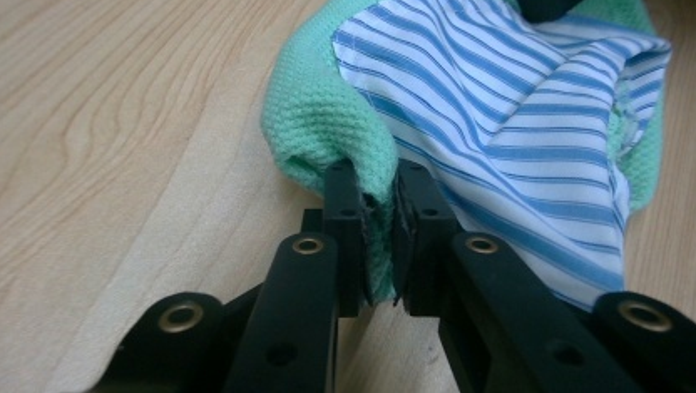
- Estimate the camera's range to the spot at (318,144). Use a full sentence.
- From where the picture was taken, the spot at (318,144) is about 9.6 cm away.
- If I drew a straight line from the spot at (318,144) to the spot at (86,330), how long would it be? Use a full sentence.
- The direct distance between the spot at (318,144) and the spot at (86,330) works out to 7.7 cm.
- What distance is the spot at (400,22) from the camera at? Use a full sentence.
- Measured from the camera, the spot at (400,22) is 12.9 cm away.
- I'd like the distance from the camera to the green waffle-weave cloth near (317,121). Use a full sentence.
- The z-distance from the camera to the green waffle-weave cloth near (317,121) is 9.5 cm.
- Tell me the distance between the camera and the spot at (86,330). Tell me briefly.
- The spot at (86,330) sits 9.3 cm from the camera.
